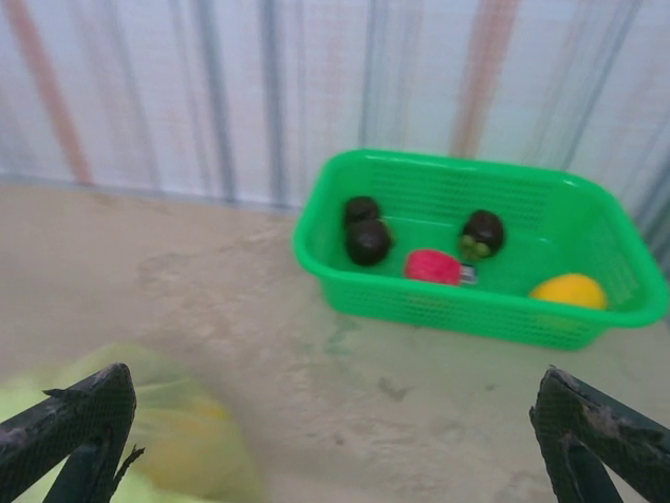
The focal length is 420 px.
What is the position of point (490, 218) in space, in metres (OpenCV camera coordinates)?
(0.202, -0.043, 0.539)

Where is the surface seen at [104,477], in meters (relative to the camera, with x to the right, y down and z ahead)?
(-0.047, 0.046, 0.083)

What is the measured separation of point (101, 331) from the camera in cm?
46.2

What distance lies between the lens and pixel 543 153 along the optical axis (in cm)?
55.9

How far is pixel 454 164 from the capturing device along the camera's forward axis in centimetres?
57.4

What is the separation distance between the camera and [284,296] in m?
0.509

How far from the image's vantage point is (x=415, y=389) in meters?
0.420

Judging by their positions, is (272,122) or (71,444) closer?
(71,444)

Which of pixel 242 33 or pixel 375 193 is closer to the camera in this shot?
pixel 242 33

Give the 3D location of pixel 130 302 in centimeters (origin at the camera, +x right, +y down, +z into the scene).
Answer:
(-24.4, 6.1, 49.3)

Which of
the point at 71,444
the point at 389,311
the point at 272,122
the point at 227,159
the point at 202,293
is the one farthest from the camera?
the point at 227,159

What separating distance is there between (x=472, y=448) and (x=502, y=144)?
15.21 inches

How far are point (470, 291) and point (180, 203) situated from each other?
0.466 meters

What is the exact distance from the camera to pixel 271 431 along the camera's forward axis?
0.383m

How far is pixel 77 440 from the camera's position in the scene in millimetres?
76

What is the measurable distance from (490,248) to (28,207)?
680 mm

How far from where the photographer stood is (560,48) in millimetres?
477

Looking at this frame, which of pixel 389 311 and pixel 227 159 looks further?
pixel 227 159

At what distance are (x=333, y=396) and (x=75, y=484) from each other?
35.2 cm

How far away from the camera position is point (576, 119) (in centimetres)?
52.5

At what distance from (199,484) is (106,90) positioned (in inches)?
22.13

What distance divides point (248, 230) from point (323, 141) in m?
0.169

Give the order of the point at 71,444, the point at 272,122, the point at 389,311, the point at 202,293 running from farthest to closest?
1. the point at 272,122
2. the point at 202,293
3. the point at 389,311
4. the point at 71,444
